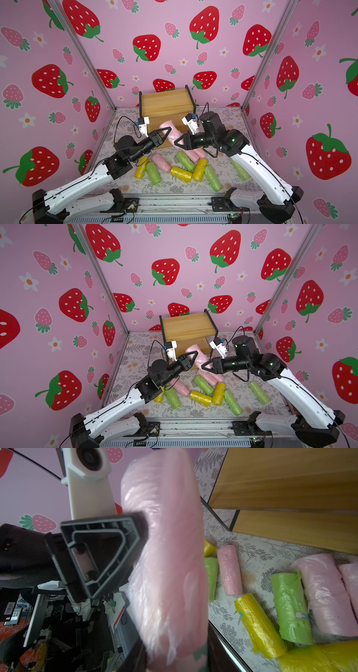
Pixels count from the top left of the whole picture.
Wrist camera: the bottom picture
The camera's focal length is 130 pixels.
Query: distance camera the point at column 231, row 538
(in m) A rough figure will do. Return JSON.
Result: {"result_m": 0.44}
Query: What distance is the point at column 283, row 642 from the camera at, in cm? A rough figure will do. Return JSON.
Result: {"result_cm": 28}
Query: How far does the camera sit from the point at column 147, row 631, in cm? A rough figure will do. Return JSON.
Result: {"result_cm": 7}
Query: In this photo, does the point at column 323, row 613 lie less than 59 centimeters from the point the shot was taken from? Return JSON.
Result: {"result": true}
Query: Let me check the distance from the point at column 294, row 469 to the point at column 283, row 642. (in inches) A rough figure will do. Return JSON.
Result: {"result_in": 13}
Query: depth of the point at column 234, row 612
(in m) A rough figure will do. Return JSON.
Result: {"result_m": 0.38}
